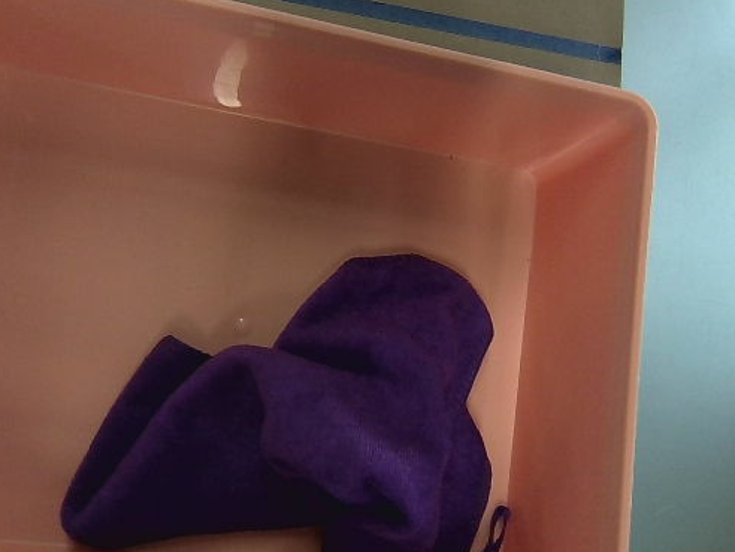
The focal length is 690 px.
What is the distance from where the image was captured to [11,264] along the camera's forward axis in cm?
33.7

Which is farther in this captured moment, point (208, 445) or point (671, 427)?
point (671, 427)

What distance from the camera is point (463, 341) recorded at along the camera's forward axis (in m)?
0.357

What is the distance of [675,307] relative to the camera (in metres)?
1.267

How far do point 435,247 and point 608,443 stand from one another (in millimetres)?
136

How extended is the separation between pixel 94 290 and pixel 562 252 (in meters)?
0.236

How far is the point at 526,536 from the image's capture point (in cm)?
35.4

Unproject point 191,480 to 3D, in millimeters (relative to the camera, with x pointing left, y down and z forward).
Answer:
(80, 94, 324)

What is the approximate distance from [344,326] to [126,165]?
0.138 m

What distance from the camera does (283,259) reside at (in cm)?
36.2

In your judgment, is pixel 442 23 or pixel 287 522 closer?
pixel 287 522

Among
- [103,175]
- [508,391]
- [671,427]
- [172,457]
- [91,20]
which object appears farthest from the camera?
[671,427]

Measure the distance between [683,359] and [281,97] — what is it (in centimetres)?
113.4

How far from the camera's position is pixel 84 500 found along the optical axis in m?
0.326

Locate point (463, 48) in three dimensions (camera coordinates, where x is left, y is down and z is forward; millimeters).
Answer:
(-56, -133, 396)

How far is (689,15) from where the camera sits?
1.333 m

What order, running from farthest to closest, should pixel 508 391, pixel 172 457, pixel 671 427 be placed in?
pixel 671 427
pixel 508 391
pixel 172 457

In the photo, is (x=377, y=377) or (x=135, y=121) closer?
(x=377, y=377)

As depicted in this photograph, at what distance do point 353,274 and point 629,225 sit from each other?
0.138 meters

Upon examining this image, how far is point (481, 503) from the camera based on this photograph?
35.1 cm

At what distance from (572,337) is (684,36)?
48.46 inches

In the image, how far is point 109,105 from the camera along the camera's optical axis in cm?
35.4

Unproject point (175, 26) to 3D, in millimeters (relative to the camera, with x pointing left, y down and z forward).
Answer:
(80, -104, 286)
